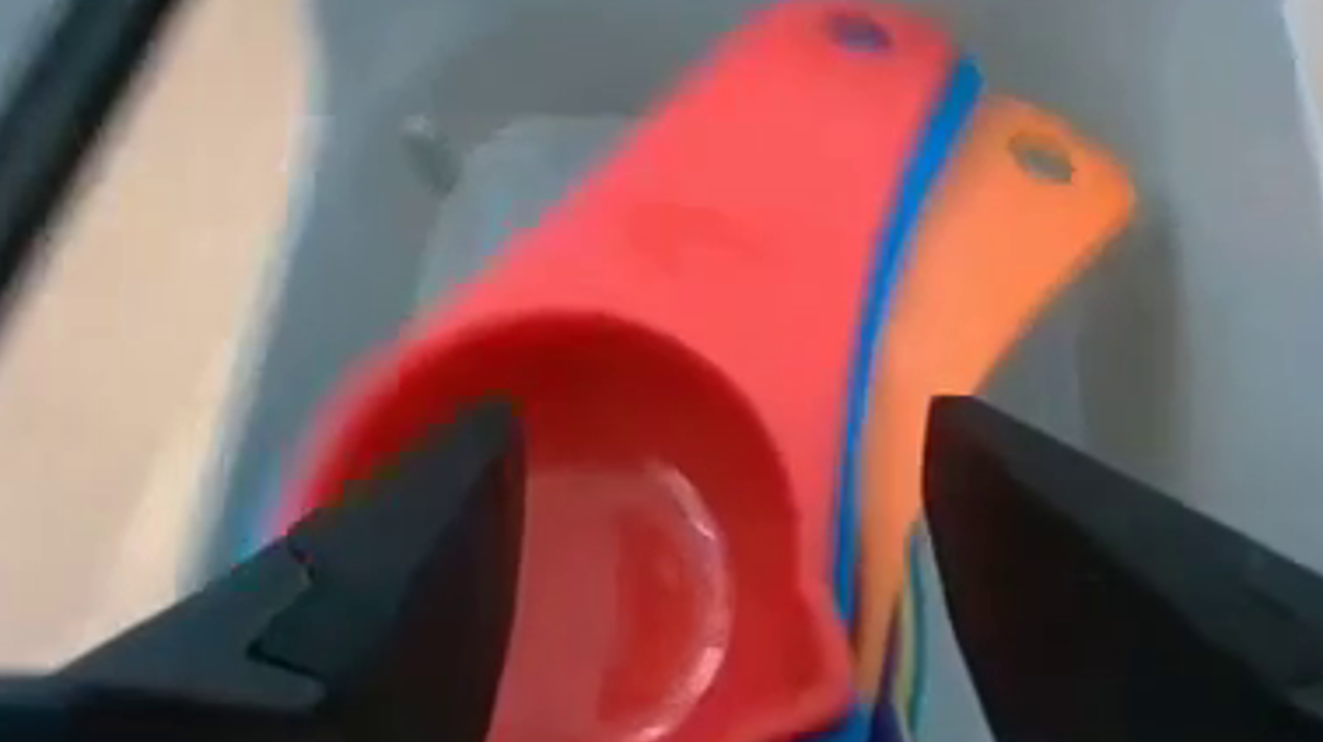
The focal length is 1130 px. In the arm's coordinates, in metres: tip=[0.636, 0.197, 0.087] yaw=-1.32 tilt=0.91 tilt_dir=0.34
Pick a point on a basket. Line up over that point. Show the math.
Basket: at (1219, 138)
Where the gripper would land: (732, 453)
Error right in the image ≈ 0.065 m
Error up in the image ≈ 0.046 m
Image right, in the arm's axes = (cos(yaw), sin(yaw)) = (cos(-1.32), sin(-1.32)) = (0.248, -0.969)
Image up, in the arm's axes = (-sin(yaw), cos(yaw)) = (0.969, 0.248)
Move = error right · image right + error up · image up = 0.065 · (0.248, -0.969) + 0.046 · (0.969, 0.248) = (0.061, -0.052) m
Goal = tip + move = (0.636, 0.197) + (0.061, -0.052) = (0.697, 0.145) m
Length of the move = √(0.061² + (-0.052)²) = 0.080 m
Lined up already (within 0.02 m)? 0.080 ≥ 0.02, so no
